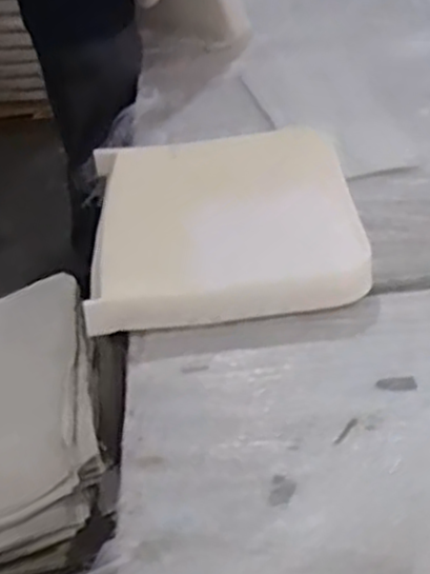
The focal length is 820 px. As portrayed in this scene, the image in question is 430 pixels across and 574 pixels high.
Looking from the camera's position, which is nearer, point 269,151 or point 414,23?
point 269,151

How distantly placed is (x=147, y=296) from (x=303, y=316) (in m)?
0.228

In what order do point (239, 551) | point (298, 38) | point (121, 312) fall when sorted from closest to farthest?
1. point (239, 551)
2. point (121, 312)
3. point (298, 38)

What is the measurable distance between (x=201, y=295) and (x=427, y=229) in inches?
15.47

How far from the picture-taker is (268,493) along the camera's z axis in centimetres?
96.6

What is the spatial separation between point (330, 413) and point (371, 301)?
0.222m

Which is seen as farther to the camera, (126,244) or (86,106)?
(86,106)

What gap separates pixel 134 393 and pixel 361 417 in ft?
0.989

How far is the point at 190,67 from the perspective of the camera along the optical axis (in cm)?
191.5

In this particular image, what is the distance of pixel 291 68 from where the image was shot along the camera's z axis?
1.807 m

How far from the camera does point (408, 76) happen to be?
1.752 m

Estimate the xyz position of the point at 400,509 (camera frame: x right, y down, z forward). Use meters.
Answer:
(0.207, 0.246, 0.932)

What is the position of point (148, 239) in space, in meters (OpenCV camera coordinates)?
(-0.104, -0.075, 1.280)

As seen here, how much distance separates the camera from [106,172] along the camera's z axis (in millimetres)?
1514

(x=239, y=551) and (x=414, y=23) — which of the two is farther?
(x=414, y=23)

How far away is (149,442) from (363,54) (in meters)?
1.186

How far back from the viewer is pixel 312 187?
4.237ft

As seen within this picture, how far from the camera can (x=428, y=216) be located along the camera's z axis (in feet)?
4.398

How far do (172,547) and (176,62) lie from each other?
1317 mm

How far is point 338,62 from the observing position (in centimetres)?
183.4

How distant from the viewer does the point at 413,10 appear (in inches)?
80.39

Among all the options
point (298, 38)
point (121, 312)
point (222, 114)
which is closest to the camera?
point (121, 312)

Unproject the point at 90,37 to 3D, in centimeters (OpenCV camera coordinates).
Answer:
(-28.7, -57.8, 185.7)
